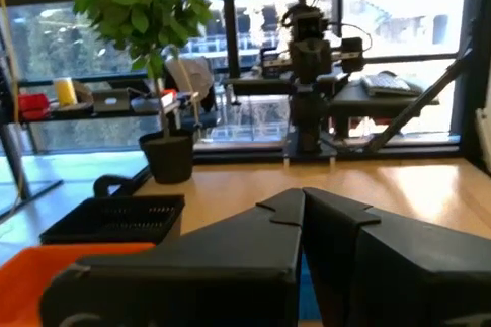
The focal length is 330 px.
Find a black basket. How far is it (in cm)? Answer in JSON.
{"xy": [118, 220], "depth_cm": 52.0}
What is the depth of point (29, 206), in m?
2.67
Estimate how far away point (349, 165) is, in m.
0.78
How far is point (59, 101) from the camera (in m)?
2.23
